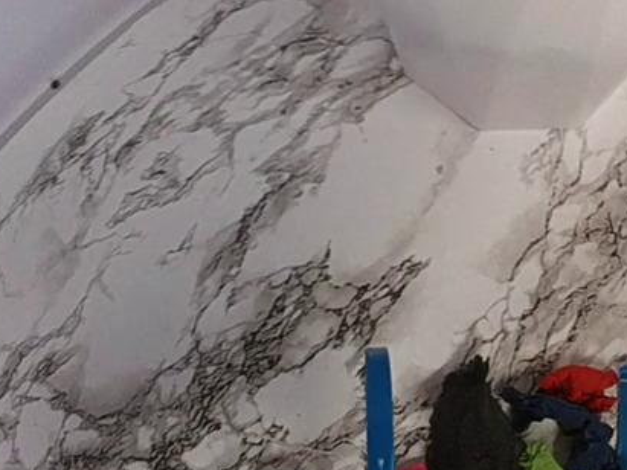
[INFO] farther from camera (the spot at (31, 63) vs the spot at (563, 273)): spot at (31, 63)
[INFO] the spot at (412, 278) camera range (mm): 278
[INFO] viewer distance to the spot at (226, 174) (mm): 332
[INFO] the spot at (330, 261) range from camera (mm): 294
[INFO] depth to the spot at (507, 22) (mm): 184
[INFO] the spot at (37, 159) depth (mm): 392
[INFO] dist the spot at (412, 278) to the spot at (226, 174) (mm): 139
